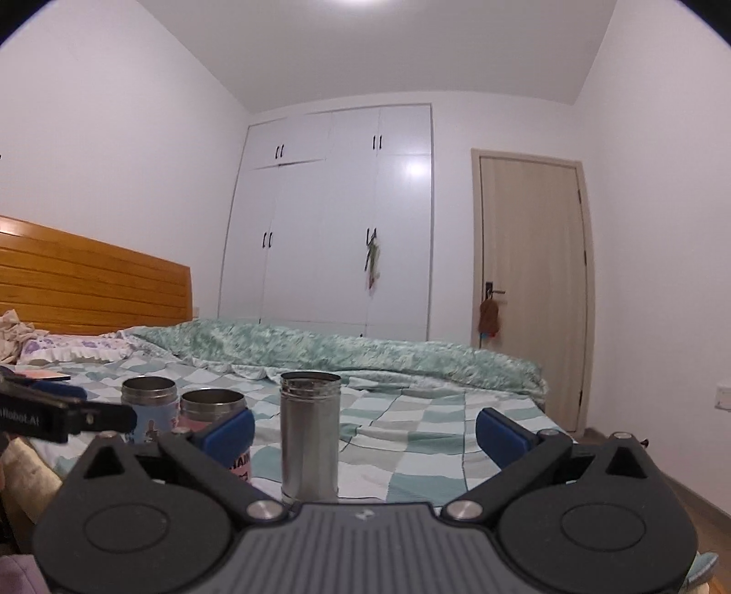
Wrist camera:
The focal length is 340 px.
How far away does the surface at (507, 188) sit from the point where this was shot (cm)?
~216.0cm
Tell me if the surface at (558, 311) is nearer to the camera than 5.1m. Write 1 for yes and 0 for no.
1
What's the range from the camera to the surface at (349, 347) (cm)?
~121.8cm
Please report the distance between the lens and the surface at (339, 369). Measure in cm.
~113.2cm
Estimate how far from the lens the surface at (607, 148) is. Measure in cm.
~162.4cm
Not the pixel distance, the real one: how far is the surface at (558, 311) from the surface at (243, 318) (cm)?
~233.3cm
